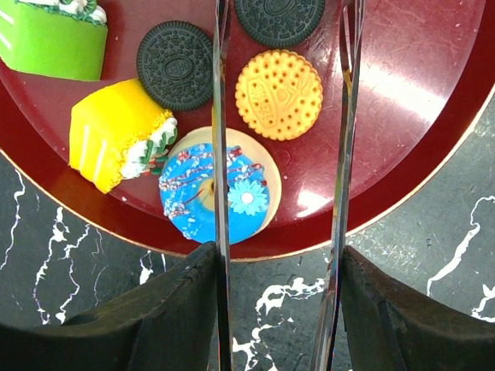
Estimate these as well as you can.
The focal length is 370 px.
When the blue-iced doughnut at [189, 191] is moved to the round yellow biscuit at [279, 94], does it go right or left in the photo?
Right

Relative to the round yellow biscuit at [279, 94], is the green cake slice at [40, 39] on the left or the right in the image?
Left

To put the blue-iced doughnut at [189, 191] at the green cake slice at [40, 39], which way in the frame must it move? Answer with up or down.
Up

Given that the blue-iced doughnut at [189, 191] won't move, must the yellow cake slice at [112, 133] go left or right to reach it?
Right

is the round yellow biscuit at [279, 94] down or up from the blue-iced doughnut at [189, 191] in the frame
Up

